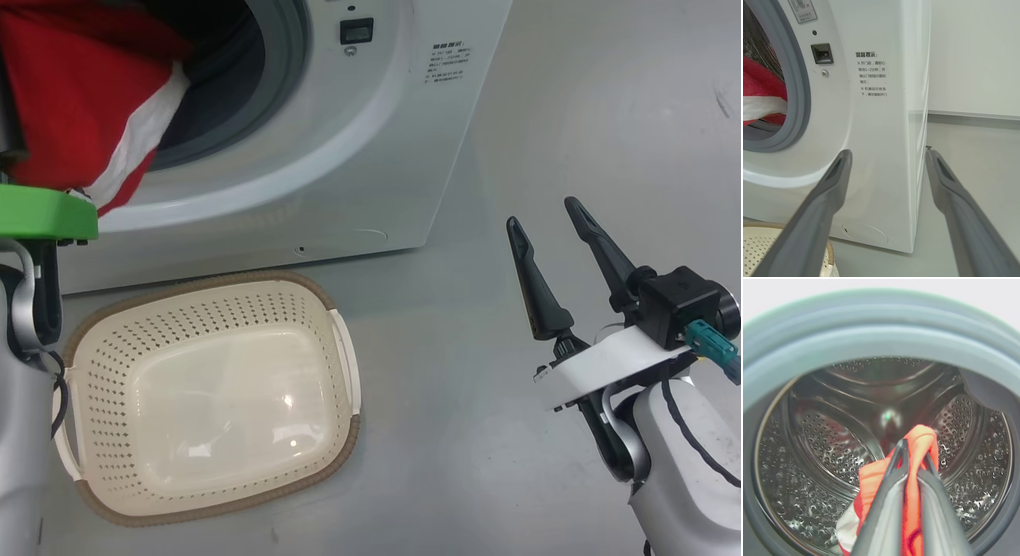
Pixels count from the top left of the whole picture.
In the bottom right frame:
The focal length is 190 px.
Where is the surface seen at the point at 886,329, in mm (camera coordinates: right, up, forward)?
(2, 41, 87)

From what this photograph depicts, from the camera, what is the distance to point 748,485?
195mm

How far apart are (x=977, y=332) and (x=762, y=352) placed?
0.103 metres

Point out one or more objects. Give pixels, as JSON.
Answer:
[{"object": "steel drum", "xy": [821, 440]}]

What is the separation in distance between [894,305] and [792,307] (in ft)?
0.150

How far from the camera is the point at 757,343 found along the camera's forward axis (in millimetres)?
96

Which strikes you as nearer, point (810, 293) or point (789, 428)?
point (810, 293)

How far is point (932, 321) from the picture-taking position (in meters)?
0.083

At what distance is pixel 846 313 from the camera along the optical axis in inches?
3.43

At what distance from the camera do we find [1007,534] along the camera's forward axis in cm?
17.6

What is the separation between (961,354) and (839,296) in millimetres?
62

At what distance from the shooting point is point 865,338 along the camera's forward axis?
91 millimetres

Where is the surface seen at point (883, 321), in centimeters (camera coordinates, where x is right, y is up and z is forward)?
(0.1, 4.5, 8.7)

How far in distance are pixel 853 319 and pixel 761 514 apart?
0.232 metres

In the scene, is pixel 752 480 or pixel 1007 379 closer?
pixel 1007 379

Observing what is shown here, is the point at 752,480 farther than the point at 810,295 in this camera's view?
Yes

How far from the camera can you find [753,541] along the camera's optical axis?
7.84 inches

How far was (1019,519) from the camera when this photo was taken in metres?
0.160
